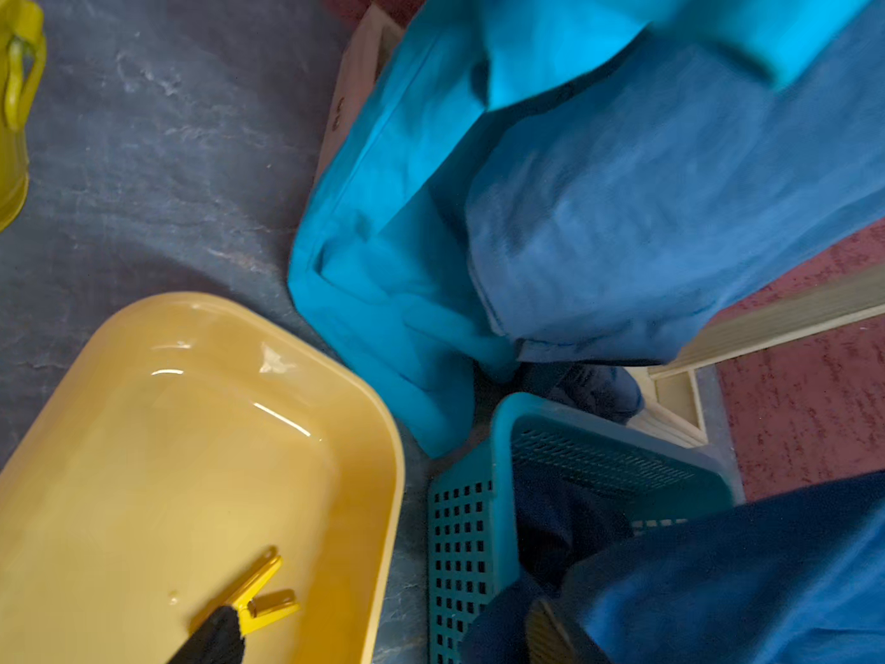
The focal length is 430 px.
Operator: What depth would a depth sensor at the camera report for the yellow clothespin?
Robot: approx. 9.2 inches
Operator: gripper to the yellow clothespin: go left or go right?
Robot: left
